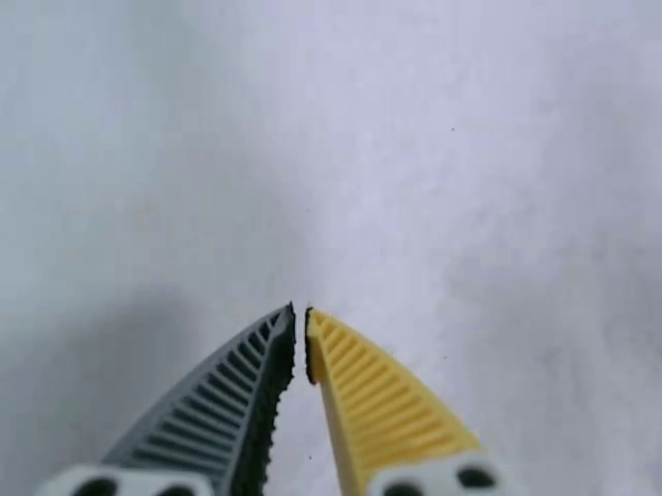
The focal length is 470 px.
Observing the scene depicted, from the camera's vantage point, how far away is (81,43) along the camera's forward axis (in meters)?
0.174

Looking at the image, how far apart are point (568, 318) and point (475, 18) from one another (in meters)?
0.119

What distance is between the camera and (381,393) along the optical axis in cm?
9.9

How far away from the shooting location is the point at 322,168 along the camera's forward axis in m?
0.171

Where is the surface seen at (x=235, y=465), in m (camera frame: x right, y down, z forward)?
(-0.017, 0.037, 0.081)

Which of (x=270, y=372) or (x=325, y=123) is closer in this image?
(x=270, y=372)

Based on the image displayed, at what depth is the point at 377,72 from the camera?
0.177m

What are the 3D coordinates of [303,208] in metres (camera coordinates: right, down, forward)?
(-0.010, -0.015, 0.168)

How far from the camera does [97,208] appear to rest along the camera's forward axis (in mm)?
165

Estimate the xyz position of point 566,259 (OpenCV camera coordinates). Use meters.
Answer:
(0.084, 0.004, 0.169)

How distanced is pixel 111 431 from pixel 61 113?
0.113 meters

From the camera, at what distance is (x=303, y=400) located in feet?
0.514

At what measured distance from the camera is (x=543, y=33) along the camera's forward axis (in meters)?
0.183

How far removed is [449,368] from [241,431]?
9.3 cm

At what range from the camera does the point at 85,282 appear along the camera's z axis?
0.161 m

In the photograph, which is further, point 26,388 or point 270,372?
point 26,388

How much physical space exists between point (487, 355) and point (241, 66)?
5.43 inches

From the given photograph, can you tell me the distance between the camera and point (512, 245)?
169mm

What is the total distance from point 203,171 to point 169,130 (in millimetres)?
20

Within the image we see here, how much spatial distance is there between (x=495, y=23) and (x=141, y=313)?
171 millimetres
